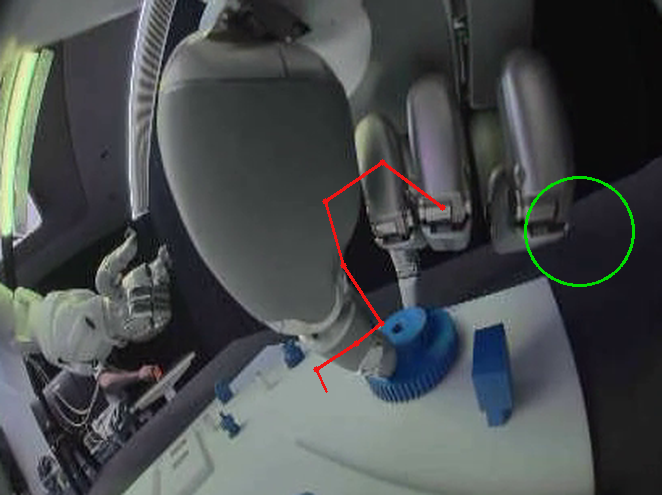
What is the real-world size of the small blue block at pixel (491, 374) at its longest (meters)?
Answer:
0.031
